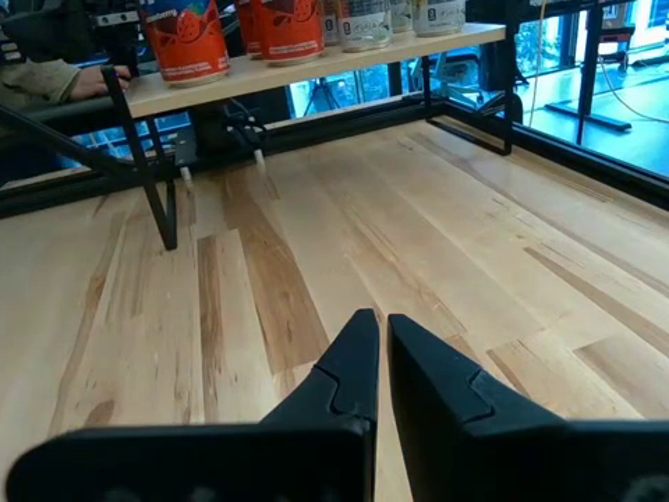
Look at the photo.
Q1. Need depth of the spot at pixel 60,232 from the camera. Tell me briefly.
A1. Close to 557 millimeters.

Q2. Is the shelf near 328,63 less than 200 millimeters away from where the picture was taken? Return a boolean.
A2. false

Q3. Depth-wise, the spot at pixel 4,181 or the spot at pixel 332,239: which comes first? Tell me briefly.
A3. Pretty sure it's the spot at pixel 332,239.

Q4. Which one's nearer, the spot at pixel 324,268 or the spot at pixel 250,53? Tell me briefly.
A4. The spot at pixel 324,268.

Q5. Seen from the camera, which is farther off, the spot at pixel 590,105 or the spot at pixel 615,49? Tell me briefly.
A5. It would be the spot at pixel 615,49.

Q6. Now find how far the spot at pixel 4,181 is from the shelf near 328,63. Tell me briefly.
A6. Approximately 609 millimeters.

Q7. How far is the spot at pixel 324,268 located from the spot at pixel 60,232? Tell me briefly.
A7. Close to 365 millimeters.

